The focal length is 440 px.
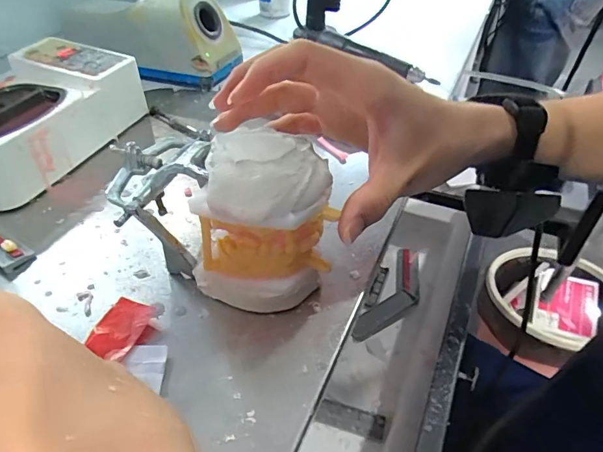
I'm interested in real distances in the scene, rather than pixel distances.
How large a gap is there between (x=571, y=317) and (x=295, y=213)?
957 millimetres

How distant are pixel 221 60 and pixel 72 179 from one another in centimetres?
24.2

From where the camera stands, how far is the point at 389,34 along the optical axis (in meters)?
1.050

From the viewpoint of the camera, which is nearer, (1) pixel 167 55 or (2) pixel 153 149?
(2) pixel 153 149

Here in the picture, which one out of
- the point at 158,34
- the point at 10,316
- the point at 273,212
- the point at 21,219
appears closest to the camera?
the point at 10,316

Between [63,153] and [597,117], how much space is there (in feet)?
1.337

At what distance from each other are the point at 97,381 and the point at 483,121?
0.828 feet

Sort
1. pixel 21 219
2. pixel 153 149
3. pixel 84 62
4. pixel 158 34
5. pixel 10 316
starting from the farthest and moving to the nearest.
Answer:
pixel 158 34, pixel 84 62, pixel 21 219, pixel 153 149, pixel 10 316

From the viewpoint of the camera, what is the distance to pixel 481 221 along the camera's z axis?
0.940 ft

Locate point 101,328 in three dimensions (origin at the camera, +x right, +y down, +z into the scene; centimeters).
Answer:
(-11.1, 5.7, 23.1)

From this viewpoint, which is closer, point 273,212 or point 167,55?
point 273,212

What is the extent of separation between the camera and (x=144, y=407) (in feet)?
0.374

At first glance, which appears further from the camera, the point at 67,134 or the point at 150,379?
the point at 67,134

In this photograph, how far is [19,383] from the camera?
4.18 inches

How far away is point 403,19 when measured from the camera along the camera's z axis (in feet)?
3.460

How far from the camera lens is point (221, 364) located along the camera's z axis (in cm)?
22.6

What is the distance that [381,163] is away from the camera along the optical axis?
0.820ft

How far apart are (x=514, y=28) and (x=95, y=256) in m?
1.333

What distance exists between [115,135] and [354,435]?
35.1cm

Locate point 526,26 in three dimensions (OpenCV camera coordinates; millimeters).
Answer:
(595, -535, 1265)

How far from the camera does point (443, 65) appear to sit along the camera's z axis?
1.155 meters

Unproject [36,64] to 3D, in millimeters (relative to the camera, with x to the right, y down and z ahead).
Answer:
(-251, -153, 393)

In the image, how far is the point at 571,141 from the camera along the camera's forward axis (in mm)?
318
